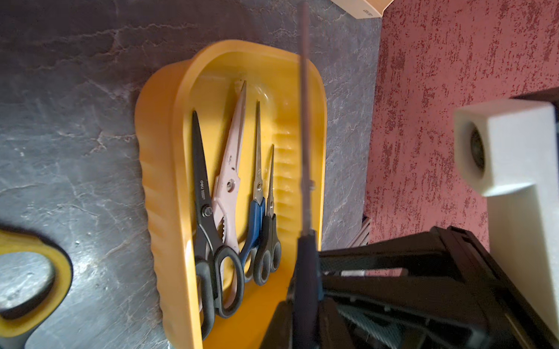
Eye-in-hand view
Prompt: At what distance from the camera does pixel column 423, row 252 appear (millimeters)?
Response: 129

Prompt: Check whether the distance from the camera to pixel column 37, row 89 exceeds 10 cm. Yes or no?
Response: Yes

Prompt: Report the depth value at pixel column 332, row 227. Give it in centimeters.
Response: 49

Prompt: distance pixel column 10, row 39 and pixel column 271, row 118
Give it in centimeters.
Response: 19

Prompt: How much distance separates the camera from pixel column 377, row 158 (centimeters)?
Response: 65

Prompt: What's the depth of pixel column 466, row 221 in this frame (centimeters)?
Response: 56

